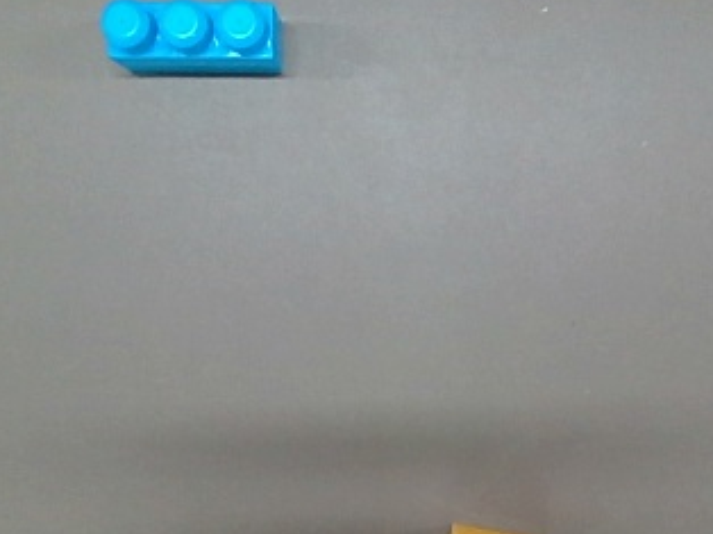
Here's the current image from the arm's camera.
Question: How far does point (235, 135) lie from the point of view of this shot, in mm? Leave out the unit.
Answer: 552

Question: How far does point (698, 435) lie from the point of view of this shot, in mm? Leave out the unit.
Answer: 540

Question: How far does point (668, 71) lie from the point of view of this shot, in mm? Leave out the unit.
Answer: 537

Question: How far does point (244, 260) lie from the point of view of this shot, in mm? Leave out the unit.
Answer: 553

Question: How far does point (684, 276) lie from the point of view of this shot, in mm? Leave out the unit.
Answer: 539

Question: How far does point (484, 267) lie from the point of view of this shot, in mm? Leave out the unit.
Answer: 546

